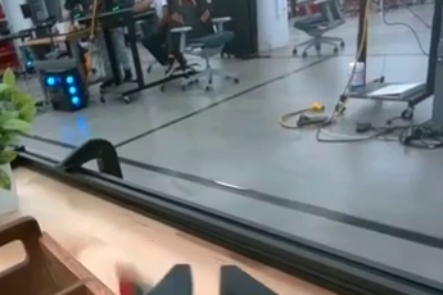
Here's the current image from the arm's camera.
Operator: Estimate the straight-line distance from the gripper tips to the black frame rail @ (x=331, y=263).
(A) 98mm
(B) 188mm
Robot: (B) 188mm
